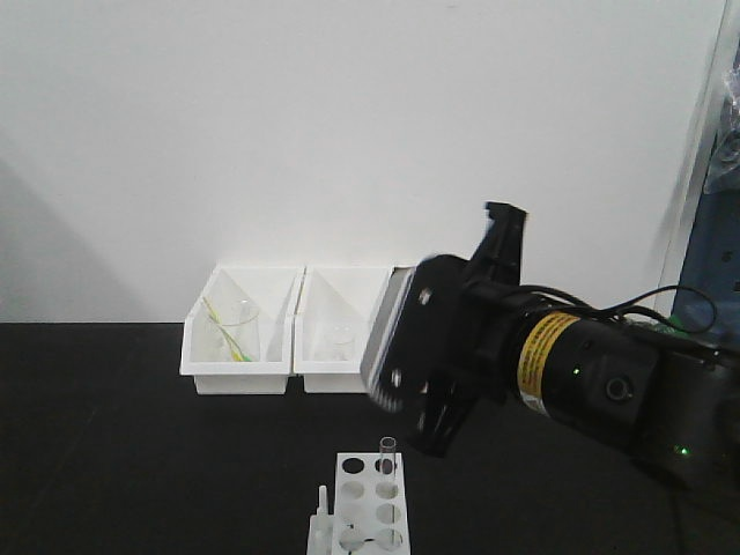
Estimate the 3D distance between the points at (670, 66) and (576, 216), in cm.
26.1
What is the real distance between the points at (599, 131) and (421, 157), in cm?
28.5
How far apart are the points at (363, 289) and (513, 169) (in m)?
0.323
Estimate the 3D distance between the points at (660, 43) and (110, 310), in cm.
100.8
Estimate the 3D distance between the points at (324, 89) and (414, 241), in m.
0.287
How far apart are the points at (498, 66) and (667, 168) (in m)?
0.328
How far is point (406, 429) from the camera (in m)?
0.286
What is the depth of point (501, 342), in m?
0.298
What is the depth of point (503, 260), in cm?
36.0
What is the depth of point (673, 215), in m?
0.952
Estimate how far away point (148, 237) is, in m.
0.976
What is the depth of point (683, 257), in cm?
96.7
